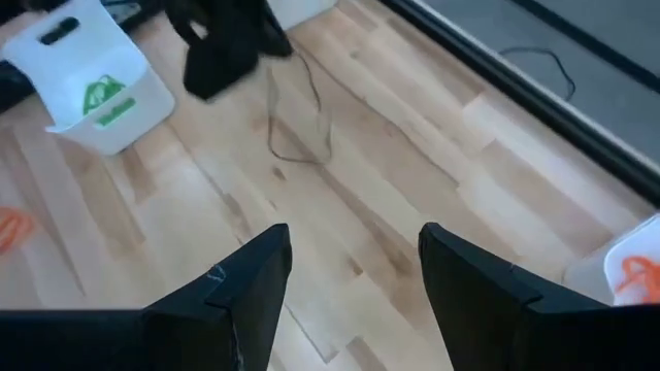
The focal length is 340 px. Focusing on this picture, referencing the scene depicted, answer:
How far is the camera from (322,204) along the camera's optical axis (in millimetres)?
389

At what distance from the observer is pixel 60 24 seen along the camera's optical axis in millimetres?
466

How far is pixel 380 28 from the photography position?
1.565 ft

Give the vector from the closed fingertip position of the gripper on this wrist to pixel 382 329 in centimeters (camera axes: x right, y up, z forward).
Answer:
(4.3, -12.6, 22.3)

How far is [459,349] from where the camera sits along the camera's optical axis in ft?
0.268

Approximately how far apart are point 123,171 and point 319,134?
263 mm

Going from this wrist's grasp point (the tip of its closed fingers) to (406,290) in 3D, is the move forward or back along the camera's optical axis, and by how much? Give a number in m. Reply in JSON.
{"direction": "forward", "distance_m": 0.234}

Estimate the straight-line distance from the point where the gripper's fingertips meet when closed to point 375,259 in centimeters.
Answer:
26.0

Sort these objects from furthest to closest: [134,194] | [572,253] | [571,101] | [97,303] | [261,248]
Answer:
[571,101] → [134,194] → [97,303] → [572,253] → [261,248]

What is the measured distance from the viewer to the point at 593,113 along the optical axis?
1.269 m

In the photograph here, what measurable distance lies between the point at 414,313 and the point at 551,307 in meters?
0.300

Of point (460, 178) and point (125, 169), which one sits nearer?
point (460, 178)

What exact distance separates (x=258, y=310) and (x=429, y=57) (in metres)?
0.450

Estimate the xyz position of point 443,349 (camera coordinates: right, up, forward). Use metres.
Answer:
(0.111, -0.159, 0.320)

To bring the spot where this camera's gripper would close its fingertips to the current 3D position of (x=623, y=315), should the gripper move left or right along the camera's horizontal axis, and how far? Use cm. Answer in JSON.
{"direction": "right", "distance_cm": 2.7}

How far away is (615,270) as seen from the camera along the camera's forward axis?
1.064 ft

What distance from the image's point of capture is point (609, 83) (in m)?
1.308

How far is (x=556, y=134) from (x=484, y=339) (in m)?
0.401

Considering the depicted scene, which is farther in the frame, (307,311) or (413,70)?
(413,70)

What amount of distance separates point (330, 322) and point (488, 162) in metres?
0.249

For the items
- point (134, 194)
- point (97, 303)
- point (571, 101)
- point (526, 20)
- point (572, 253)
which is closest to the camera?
point (572, 253)

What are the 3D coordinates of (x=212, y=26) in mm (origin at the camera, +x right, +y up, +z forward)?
(-82, 112, 238)

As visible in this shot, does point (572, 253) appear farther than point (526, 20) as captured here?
No

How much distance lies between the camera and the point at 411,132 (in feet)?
1.344

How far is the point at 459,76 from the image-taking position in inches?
16.96

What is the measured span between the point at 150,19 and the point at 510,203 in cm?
59.8

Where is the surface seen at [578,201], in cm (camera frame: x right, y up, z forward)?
(26.7, -1.9, 35.6)
